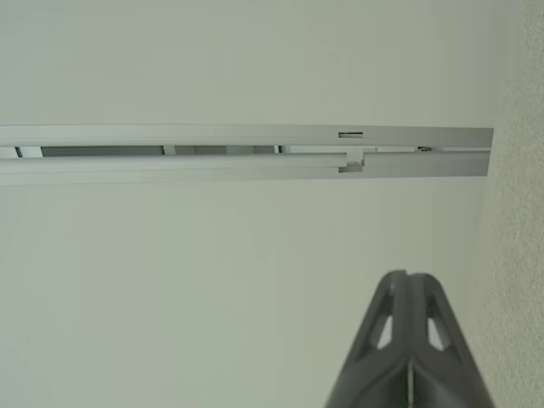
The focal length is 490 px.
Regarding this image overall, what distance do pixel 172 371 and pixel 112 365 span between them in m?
0.081

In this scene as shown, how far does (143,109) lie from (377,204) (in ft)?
0.973

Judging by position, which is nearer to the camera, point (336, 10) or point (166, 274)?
point (336, 10)

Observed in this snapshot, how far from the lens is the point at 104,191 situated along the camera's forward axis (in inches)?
24.85

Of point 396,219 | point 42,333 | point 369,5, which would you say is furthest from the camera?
point 42,333

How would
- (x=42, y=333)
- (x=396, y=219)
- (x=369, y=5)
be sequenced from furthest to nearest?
(x=42, y=333) → (x=396, y=219) → (x=369, y=5)

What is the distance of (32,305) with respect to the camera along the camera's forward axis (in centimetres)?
72.3

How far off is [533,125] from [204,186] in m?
0.419

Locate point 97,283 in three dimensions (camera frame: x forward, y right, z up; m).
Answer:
(0.685, -0.217, -0.103)

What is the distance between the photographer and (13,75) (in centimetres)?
60.4

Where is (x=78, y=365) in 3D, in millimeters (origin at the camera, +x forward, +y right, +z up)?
(758, -269, -231)

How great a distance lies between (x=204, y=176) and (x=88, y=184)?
0.426ft

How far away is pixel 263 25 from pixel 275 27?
14mm

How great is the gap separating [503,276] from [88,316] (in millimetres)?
573

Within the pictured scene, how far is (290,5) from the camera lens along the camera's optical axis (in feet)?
1.795

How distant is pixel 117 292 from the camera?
27.01 inches

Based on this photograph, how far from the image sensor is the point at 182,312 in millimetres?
699

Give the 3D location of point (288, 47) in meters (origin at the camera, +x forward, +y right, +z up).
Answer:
(0.561, 0.020, 0.170)

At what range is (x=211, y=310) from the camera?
704 mm

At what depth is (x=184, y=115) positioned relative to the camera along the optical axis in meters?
0.598

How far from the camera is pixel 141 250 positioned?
25.73 inches

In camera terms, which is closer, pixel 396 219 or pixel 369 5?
pixel 369 5

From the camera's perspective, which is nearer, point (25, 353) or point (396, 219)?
point (396, 219)
